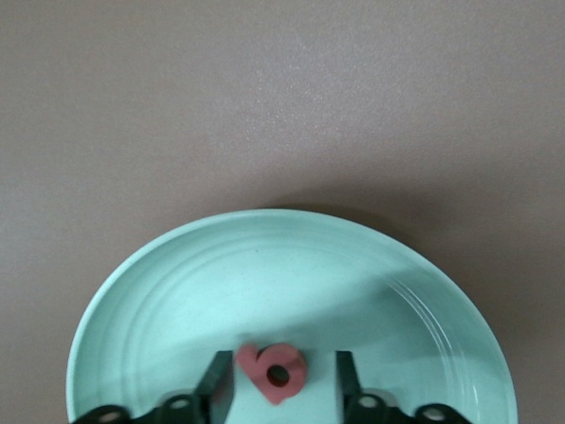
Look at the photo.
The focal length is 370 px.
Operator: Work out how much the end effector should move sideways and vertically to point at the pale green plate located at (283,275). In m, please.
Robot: 0.000 to the right, 0.043 up
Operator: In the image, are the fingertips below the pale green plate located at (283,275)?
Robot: yes
